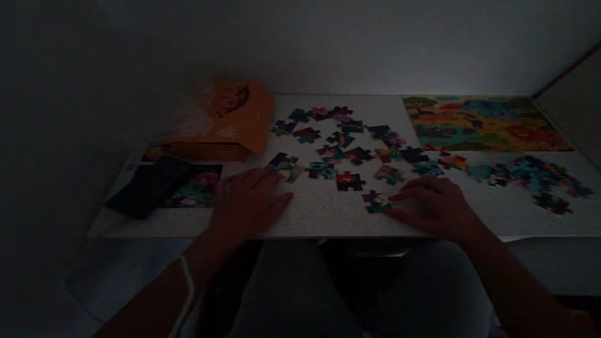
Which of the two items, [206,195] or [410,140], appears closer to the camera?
[206,195]

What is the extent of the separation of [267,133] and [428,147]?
322mm

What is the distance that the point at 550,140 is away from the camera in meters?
0.51

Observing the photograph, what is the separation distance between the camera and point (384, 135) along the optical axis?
0.51 m

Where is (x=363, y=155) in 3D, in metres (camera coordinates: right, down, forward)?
(0.122, -0.033, 0.475)

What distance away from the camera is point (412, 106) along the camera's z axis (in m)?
0.58

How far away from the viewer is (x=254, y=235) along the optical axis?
34.7 centimetres

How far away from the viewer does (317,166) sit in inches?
17.89

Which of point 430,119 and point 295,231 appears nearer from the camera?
point 295,231

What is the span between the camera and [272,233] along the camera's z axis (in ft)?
1.16

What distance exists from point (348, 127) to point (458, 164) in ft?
0.76

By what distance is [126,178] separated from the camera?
426 mm

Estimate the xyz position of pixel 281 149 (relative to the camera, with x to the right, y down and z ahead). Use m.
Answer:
(-0.037, -0.049, 0.484)

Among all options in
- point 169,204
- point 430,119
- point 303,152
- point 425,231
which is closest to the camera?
point 425,231

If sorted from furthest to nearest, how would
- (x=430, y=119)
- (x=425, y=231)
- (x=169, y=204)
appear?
(x=430, y=119), (x=169, y=204), (x=425, y=231)

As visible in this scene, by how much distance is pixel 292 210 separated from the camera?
0.39m

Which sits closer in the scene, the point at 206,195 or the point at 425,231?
the point at 425,231

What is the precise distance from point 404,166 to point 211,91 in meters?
0.40

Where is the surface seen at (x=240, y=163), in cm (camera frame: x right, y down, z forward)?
(-11.2, -1.2, 45.8)

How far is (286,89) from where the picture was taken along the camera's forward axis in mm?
595

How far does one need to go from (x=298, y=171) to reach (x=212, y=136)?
0.17m

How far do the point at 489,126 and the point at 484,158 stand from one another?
12.4 centimetres

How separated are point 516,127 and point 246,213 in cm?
61.0
